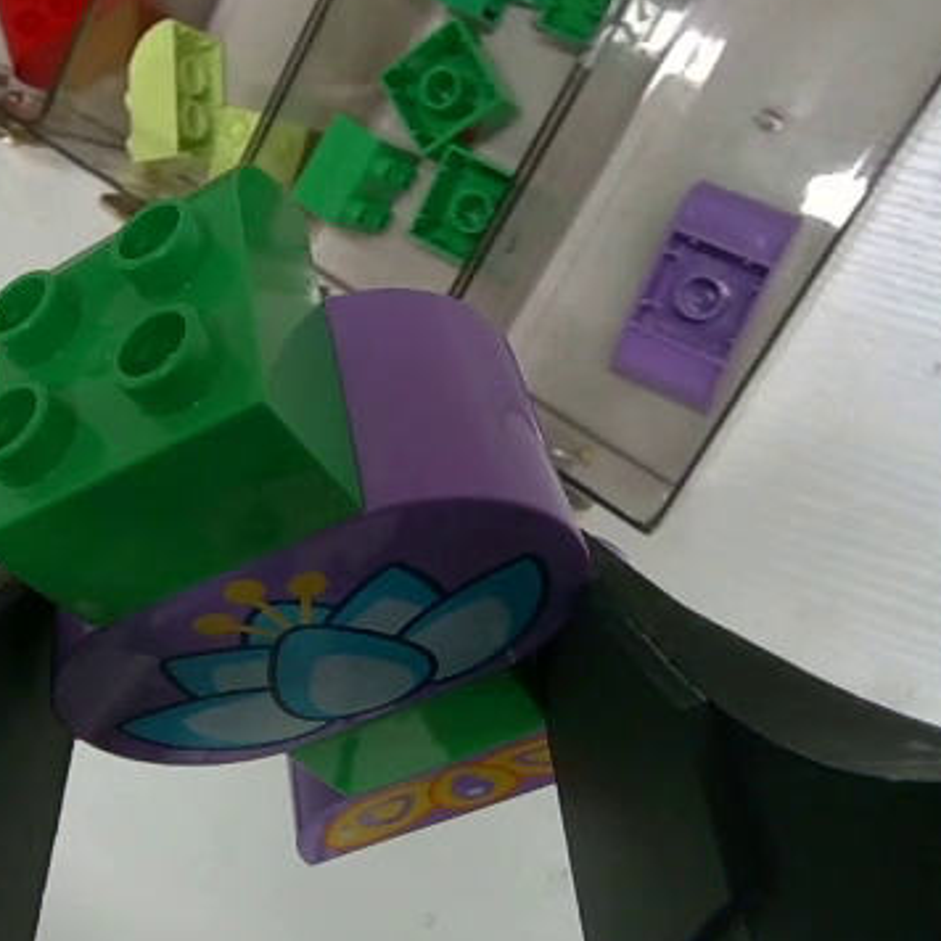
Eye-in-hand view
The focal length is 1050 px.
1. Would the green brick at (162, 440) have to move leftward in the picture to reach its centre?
no
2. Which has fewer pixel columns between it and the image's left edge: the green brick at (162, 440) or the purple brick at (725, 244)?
the green brick
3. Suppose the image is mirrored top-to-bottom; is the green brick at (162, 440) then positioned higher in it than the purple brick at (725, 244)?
yes
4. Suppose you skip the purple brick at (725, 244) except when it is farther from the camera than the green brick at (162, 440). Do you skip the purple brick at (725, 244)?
no
